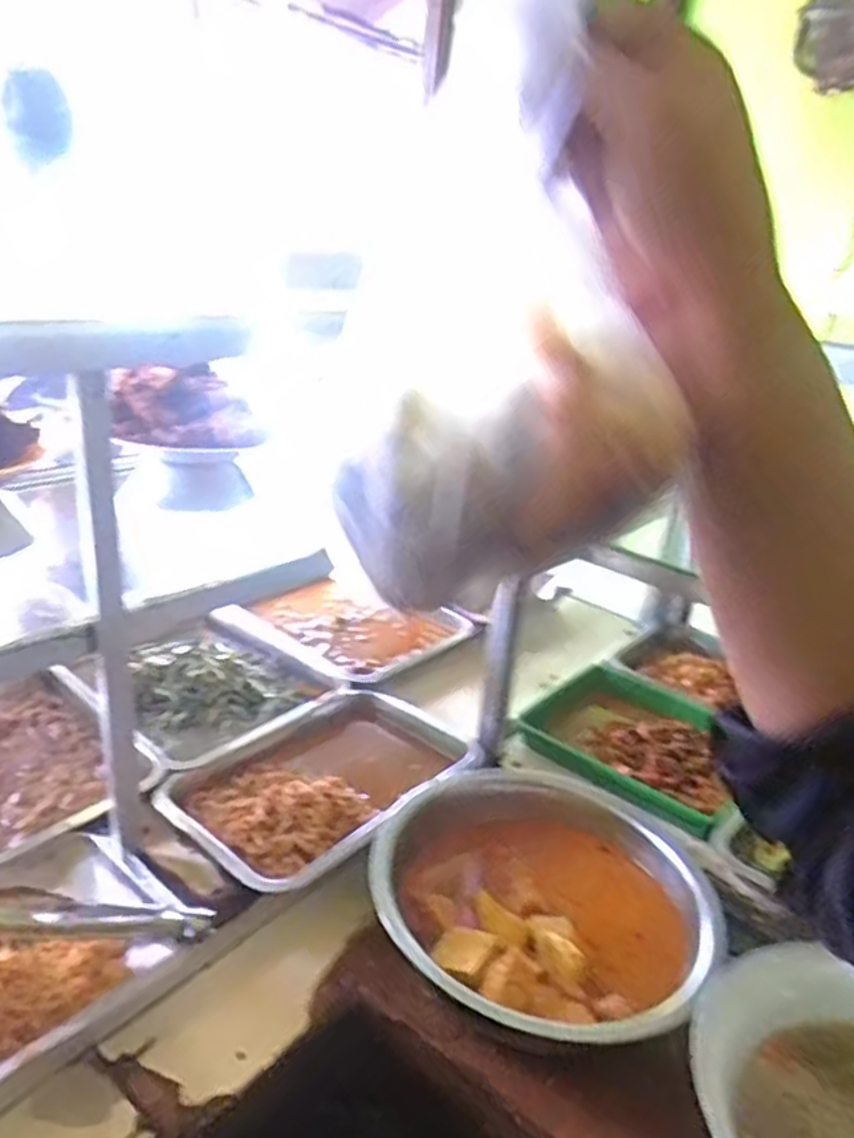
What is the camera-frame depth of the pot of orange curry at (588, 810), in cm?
70.7
